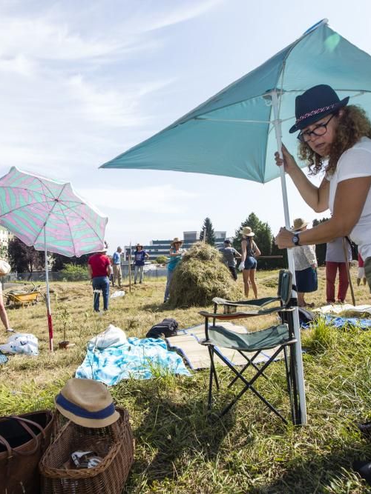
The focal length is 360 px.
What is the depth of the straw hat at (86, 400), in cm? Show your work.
Edge pixels: (54, 404), (115, 404)
Real size ≈ 32.4 cm
Size in the image = 115 - 54 = 61 px
Depth = focal length * real size / size in the image = 360 * 32.4 / 61 = 191.2 cm
